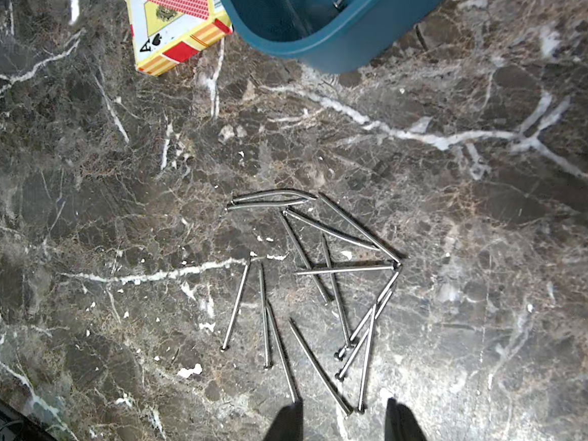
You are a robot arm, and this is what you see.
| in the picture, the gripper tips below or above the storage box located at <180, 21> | below |
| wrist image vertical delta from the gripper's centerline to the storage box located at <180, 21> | up by 10.1cm |
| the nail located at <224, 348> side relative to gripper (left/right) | left |
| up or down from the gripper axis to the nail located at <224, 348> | down |
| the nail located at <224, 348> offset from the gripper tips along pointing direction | 14.4cm |
